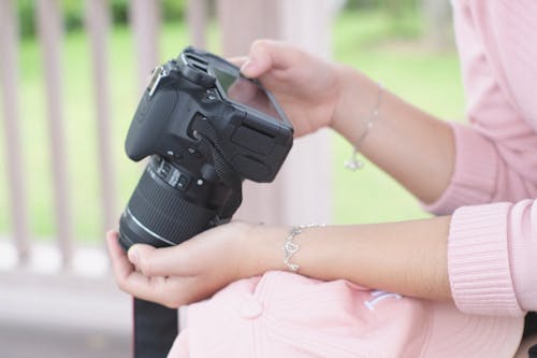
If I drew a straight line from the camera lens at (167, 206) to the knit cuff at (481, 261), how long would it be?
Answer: approx. 238 millimetres
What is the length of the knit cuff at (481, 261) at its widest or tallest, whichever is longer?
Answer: approx. 77 millimetres
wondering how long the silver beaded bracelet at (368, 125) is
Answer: approx. 81 millimetres
